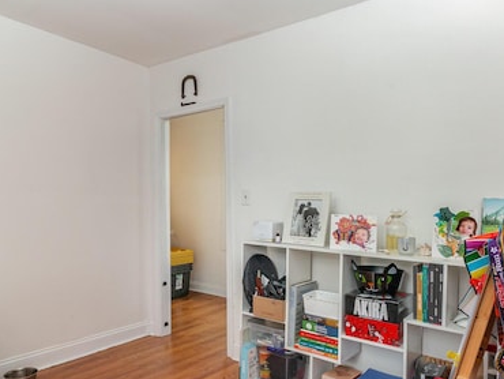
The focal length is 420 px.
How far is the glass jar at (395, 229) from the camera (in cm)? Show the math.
Endpoints: (396, 210), (395, 253)
True size ≈ 25.1 cm
Size in pixels = √((396 − 395)² + (253 − 210)²) = 43 px
Depth = focal length × true size ÷ size in pixels = 420 × 25.1 ÷ 43 = 245.2 cm
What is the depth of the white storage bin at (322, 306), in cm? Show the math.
Endpoints: (303, 304), (340, 304)
True size ≈ 23.7 cm
Size in pixels = 340 − 303 = 37 px
Depth = focal length × true size ÷ size in pixels = 420 × 23.7 ÷ 37 = 269.0 cm
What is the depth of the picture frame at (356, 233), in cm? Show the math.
Endpoints: (330, 233), (377, 233)
True size ≈ 28.9 cm
Size in pixels = 377 − 330 = 47 px
Depth = focal length × true size ÷ size in pixels = 420 × 28.9 ÷ 47 = 258.3 cm
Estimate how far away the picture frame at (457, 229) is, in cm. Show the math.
Endpoints: (448, 207), (448, 258)
True size ≈ 26.7 cm
Size in pixels = 258 − 207 = 51 px
Depth = focal length × true size ÷ size in pixels = 420 × 26.7 ÷ 51 = 219.9 cm
